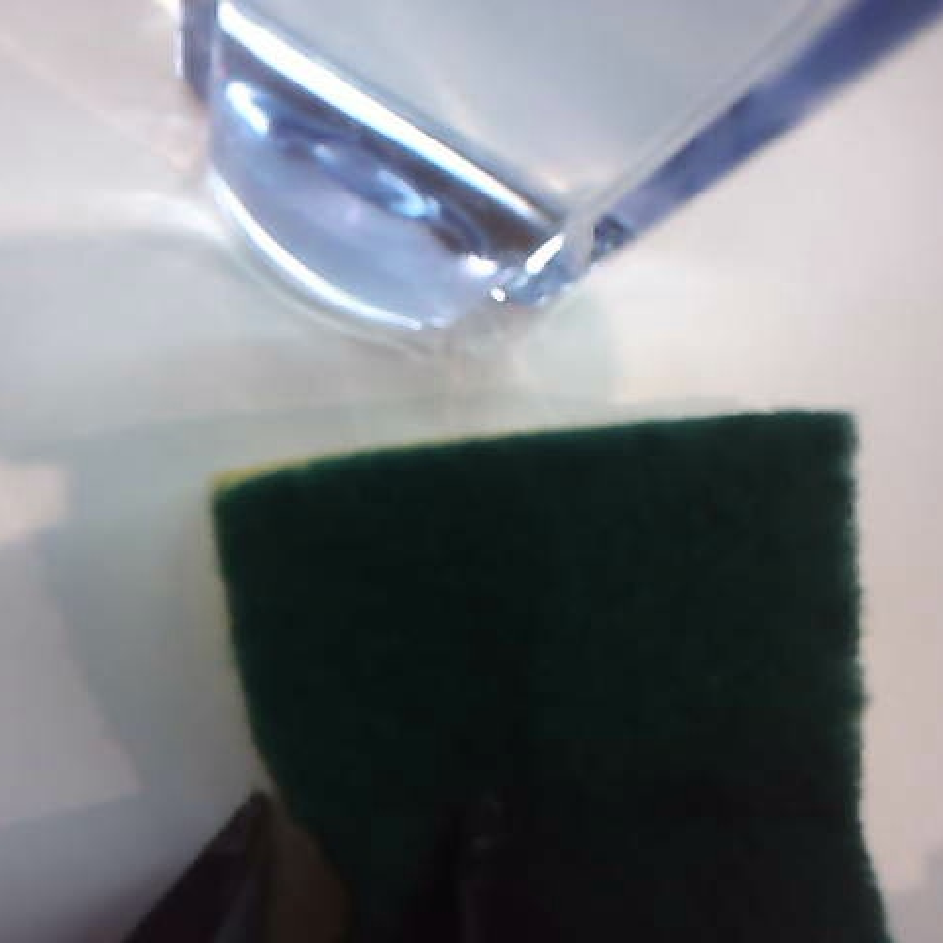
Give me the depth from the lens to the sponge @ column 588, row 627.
11.4 centimeters.

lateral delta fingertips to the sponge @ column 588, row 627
2.6 centimeters to the right.

